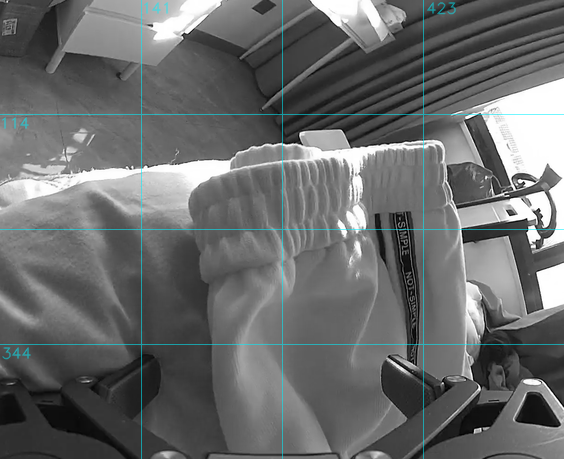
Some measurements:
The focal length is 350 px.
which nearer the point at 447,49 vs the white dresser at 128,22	the white dresser at 128,22
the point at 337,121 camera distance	1.83 meters
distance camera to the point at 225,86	1.73 meters
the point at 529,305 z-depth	1.56 meters
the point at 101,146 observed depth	1.00 meters
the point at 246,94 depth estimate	1.86 meters
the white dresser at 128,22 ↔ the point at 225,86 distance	0.90 meters
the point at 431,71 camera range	1.54 meters
